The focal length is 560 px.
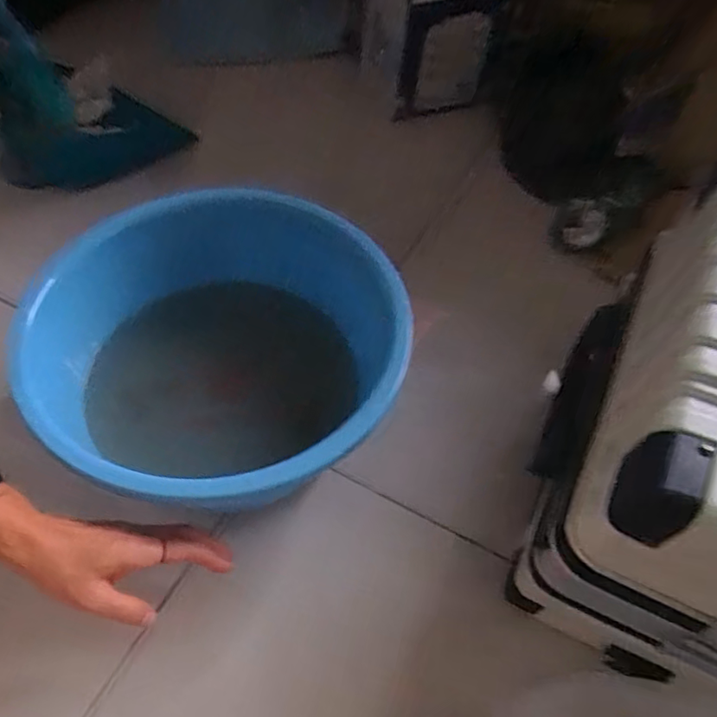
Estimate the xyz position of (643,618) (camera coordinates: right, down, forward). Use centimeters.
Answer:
(18.7, 17.8, 38.2)

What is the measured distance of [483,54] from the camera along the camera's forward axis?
36.54 inches

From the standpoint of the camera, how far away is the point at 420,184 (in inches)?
43.96

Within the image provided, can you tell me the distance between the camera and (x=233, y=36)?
1081 millimetres

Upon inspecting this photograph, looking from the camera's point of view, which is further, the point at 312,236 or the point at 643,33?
the point at 643,33

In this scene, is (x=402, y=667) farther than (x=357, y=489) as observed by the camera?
No

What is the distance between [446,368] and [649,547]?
37.4 cm

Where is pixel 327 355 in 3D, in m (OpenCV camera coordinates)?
(-0.039, 0.004, 0.608)

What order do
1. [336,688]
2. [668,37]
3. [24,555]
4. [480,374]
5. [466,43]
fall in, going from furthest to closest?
[466,43] > [668,37] > [480,374] > [336,688] > [24,555]

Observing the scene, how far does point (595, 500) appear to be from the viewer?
14.68 inches

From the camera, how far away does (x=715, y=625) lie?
1.162 feet

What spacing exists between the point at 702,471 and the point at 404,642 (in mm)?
281

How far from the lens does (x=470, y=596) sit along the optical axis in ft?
1.650

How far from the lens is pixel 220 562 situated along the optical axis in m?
0.417

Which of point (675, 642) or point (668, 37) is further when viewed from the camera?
point (668, 37)

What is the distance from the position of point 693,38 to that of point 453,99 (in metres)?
0.315

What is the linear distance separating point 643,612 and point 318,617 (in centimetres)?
25.5

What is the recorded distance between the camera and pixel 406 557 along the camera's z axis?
52.7 centimetres

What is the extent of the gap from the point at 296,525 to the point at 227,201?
0.341 metres

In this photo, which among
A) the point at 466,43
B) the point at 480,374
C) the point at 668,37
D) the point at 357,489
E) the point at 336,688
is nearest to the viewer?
the point at 336,688

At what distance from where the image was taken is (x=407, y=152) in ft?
3.492

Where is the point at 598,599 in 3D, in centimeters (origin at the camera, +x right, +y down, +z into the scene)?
(16.2, 17.0, 39.1)

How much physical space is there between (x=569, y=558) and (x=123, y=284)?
1.692 ft
